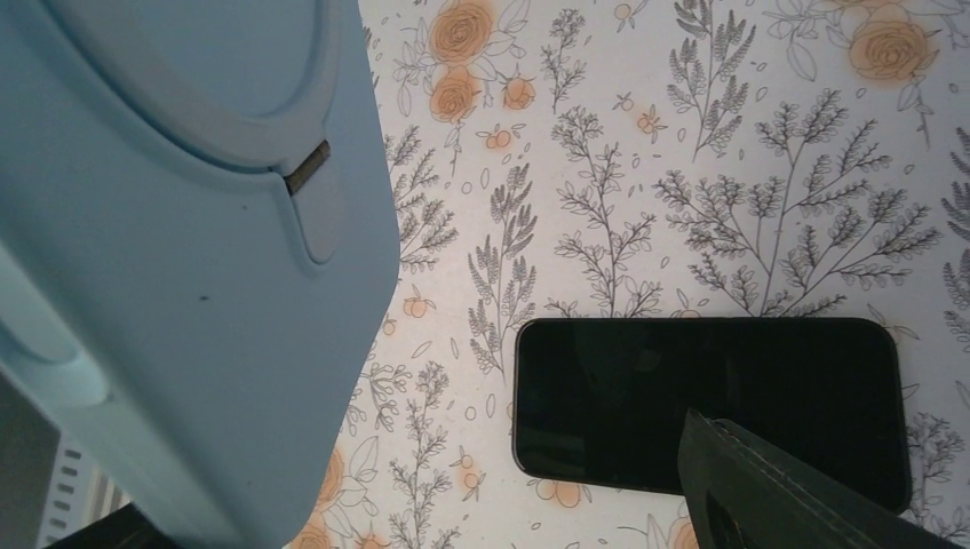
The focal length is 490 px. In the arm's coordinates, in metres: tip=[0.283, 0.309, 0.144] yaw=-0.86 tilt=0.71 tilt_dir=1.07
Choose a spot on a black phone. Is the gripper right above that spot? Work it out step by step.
Black phone: pixel (793, 376)
Going straight down, the gripper lands at: (585, 415)
Offset right in the picture ≈ 0.081 m
Offset up in the picture ≈ 0.016 m
Picture right, in the arm's axes = (cos(yaw), sin(yaw)) = (cos(-0.86), sin(-0.86)) = (0.652, -0.758)
Picture up, in the arm's axes = (-sin(yaw), cos(yaw)) = (0.758, 0.652)
Move = offset right · picture right + offset up · picture up = 0.081 · (0.652, -0.758) + 0.016 · (0.758, 0.652) = (0.065, -0.051) m
New position = tip + move = (0.283, 0.309) + (0.065, -0.051) = (0.348, 0.258) m
Distance to move = √(0.065² + (-0.051)²) = 0.083 m
Lined up (within 0.02 m)? 0.083 ≥ 0.02, so no
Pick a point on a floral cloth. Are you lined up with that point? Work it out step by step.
Floral cloth: pixel (685, 157)
Going straight down, the gripper lands at: (585, 415)
Offset right in the picture ≈ 0.050 m
Offset up in the picture ≈ 0.115 m
Picture right, in the arm's axes = (cos(yaw), sin(yaw)) = (cos(-0.86), sin(-0.86)) = (0.652, -0.758)
Picture up, in the arm's axes = (-sin(yaw), cos(yaw)) = (0.758, 0.652)
Move = offset right · picture right + offset up · picture up = 0.050 · (0.652, -0.758) + 0.115 · (0.758, 0.652) = (0.120, 0.037) m
New position = tip + move = (0.283, 0.309) + (0.120, 0.037) = (0.403, 0.346) m
Distance to move = √(0.120² + 0.037²) = 0.126 m
Lined up (within 0.02 m)? 0.126 ≥ 0.02, so no
